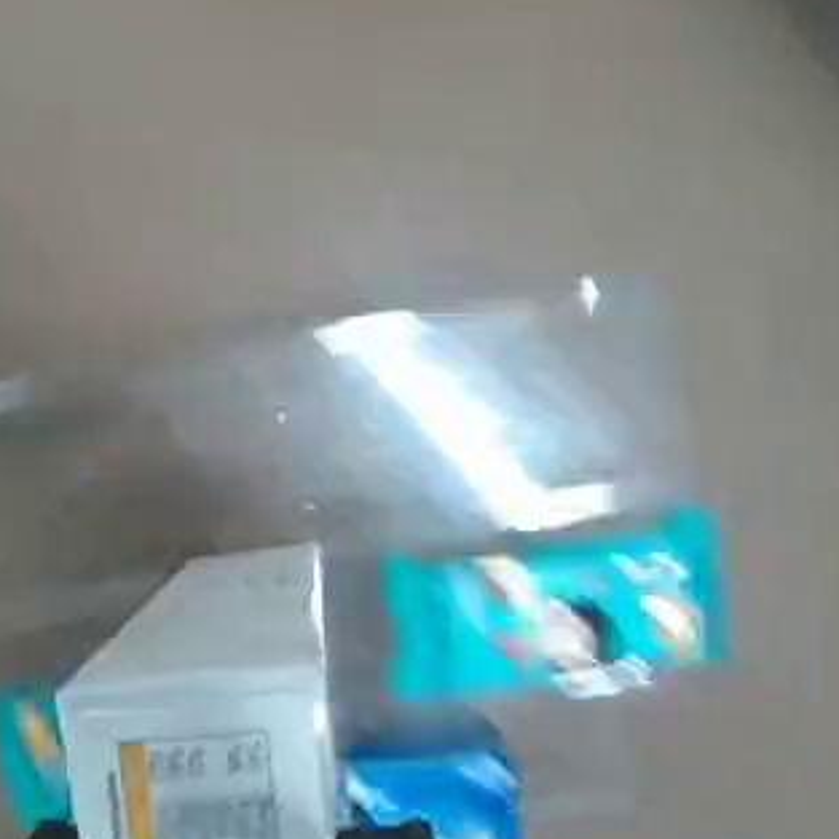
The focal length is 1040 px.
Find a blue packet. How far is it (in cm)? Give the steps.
Position in the image: (580, 617)
Opposite edges: (397, 644), (719, 588)
Apparent size = sqrt((719 - 397)**2 + (644 - 588)**2) = 327 px
Real size ~ 12.0 cm
Distance = focal length * real size / apparent size = 1040 * 12.0 / 327 = 38.2 cm
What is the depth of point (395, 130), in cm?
47.6
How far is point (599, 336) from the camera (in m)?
0.489
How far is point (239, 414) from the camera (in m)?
0.494
